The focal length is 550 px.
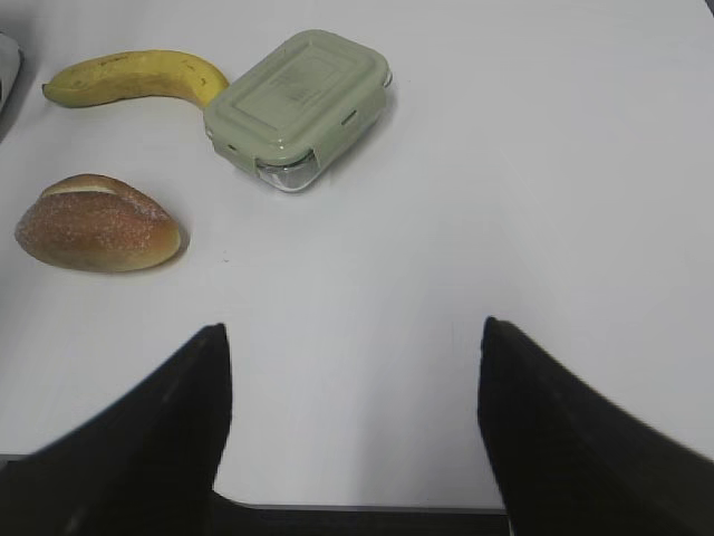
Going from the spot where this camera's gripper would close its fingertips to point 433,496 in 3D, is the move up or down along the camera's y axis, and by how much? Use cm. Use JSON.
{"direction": "down", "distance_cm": 11.4}

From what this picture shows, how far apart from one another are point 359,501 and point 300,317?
12.3cm

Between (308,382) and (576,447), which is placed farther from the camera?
(308,382)

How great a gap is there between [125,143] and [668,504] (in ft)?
1.658

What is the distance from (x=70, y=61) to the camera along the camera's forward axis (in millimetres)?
560

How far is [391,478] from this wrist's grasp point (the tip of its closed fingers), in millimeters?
222

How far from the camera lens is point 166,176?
461 mm

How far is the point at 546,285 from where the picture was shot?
0.375m

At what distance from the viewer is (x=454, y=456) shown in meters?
0.319

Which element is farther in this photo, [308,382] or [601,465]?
[308,382]

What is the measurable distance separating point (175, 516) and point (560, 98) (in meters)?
0.467

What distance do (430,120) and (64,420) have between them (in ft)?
1.159

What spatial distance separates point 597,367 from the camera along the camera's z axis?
13.38 inches

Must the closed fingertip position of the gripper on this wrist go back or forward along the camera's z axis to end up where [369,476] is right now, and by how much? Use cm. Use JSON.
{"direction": "forward", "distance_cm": 19.5}

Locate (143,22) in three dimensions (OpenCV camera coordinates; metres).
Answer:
(-0.231, -0.239, 0.589)

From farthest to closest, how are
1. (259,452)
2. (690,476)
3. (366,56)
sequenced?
1. (366,56)
2. (259,452)
3. (690,476)

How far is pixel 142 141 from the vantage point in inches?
19.16

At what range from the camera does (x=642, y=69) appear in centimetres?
48.3

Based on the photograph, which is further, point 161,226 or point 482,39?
point 482,39

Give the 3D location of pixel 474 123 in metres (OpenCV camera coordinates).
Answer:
(0.097, -0.105, 0.466)

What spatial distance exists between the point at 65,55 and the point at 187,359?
0.582m

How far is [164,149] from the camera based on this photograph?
0.479m

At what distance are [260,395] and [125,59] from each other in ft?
1.096

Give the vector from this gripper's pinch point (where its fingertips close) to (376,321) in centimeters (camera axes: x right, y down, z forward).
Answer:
(1.2, 2.5, 25.0)

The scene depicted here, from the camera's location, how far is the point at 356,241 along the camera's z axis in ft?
1.342

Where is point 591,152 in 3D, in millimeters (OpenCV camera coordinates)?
(184, -75, 436)

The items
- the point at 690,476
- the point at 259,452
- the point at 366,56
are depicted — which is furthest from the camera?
the point at 366,56
